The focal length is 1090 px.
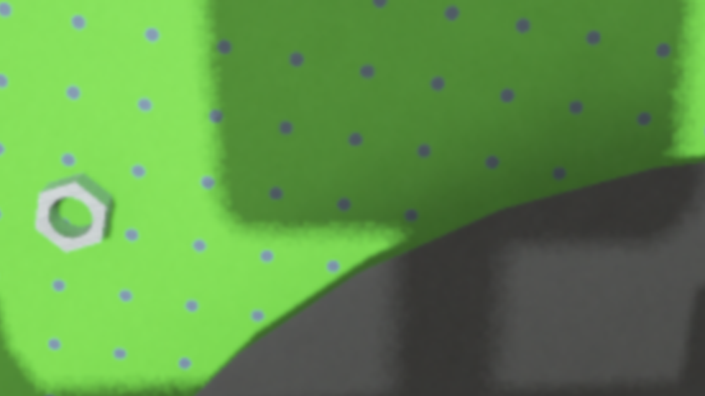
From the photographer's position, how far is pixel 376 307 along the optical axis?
0.153 m

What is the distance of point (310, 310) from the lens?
15.2 centimetres

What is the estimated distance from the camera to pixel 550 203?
5.76 inches

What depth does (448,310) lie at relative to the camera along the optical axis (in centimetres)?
15.4

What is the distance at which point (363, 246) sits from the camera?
16.7 centimetres

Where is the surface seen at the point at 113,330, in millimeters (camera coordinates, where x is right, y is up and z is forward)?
(-38, -21, 172)

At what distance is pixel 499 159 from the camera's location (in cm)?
16.2

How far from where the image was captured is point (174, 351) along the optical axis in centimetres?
17.3

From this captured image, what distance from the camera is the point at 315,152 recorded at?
0.530 ft

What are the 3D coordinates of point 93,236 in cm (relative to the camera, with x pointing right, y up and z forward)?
(-3.8, -0.6, 16.1)

